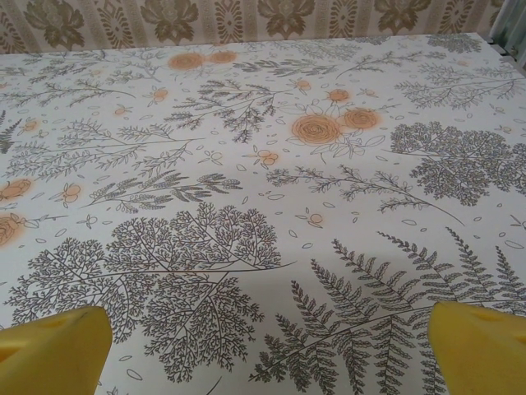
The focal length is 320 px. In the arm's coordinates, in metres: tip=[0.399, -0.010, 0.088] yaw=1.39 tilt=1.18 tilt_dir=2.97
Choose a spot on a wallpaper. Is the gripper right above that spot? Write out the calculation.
Wallpaper: at (267, 207)
Where the gripper would land: (274, 382)
Gap right in the image ≈ -0.001 m
Gap up in the image ≈ 0.105 m
Image right, in the arm's axes = (cos(yaw), sin(yaw)) = (cos(1.39), sin(1.39)) = (0.180, 0.984)
Image up, in the arm's axes = (-sin(yaw), cos(yaw)) = (-0.984, 0.180)
Move = gap right × image right + gap up × image up = -0.001 × (0.180, 0.984) + 0.105 × (-0.984, 0.180) = (-0.103, 0.018) m
Goal = tip + move = (0.399, -0.010) + (-0.103, 0.018) = (0.296, 0.008) m
Distance to move = √((-0.103)² + 0.018²) = 0.105 m
Lined up (within 0.02 m)? 0.105 ≥ 0.02, so no
